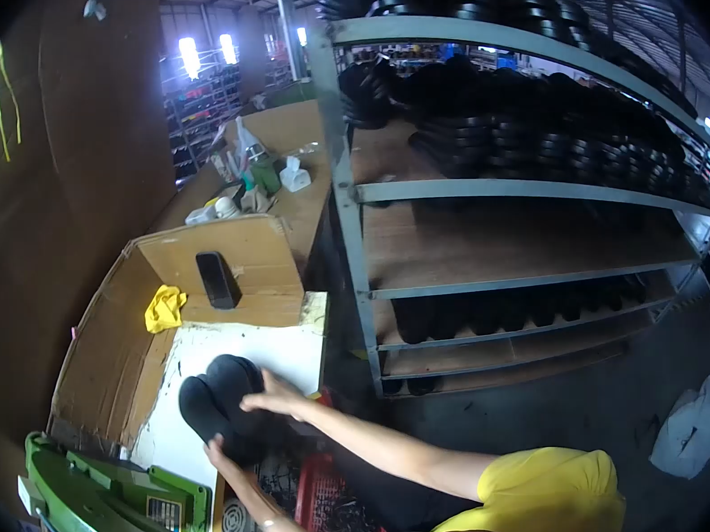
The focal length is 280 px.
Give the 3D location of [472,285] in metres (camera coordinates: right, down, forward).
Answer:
(0.241, 0.039, 0.530)

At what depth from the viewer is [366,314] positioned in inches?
23.87

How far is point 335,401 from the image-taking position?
1273 mm

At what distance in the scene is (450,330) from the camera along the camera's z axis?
719mm

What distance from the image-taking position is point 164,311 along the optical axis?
2.237 ft

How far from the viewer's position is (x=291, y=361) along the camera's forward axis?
574 millimetres

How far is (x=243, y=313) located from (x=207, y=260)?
0.566 feet

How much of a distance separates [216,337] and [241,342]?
84 mm

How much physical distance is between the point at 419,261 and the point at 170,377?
725mm

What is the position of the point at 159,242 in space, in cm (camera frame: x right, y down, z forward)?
(-54.2, -7.0, 62.5)

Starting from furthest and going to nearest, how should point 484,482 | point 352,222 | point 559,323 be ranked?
point 559,323 > point 352,222 > point 484,482

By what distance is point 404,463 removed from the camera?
1.115ft

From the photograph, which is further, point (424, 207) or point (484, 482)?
point (424, 207)

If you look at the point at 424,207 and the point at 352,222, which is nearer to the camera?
the point at 352,222

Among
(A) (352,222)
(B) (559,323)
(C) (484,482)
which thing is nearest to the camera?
(C) (484,482)

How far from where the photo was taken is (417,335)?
2.378 feet

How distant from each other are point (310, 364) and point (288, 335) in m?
0.102

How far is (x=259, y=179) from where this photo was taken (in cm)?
112.2

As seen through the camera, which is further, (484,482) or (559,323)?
(559,323)

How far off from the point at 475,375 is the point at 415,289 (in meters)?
0.725

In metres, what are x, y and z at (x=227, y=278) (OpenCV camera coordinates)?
(-0.327, 0.031, 0.652)

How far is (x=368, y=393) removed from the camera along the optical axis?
1.280 m

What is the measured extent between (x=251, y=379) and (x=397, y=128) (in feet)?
2.097
